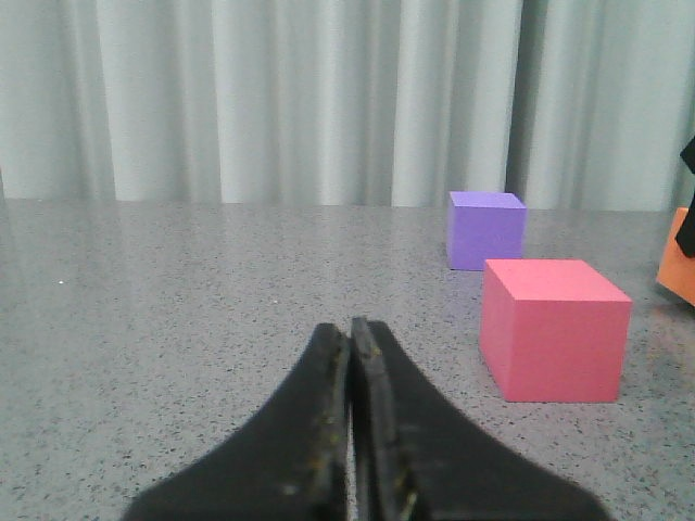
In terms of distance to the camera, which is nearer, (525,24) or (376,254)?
(376,254)

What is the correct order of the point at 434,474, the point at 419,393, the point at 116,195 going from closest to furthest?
the point at 434,474 → the point at 419,393 → the point at 116,195

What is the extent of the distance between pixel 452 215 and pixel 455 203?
1.3cm

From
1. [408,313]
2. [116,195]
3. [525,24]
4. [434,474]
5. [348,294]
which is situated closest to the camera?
[434,474]

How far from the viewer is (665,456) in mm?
250

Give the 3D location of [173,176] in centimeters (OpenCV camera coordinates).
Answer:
(-24.3, -8.3, 74.1)

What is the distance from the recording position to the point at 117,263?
0.496 m

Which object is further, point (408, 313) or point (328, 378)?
point (408, 313)

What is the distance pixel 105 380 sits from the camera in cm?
30.8

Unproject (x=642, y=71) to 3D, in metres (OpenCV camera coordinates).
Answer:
(0.362, -0.204, 0.662)

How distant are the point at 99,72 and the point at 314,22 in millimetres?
284

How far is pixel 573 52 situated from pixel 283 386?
68.1 cm

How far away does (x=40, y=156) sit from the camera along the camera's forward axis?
0.721 m

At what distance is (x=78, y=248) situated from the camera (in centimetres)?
53.6

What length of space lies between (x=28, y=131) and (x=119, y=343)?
1.621 ft

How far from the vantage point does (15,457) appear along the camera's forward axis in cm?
24.7

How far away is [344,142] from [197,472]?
65.3 centimetres

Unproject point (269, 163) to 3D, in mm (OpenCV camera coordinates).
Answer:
(-107, -100, 727)

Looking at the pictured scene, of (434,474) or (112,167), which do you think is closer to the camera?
(434,474)

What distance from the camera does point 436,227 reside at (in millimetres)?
617

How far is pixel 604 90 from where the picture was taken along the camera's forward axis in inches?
27.12

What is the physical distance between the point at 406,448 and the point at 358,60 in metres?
0.657

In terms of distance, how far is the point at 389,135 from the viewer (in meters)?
0.701
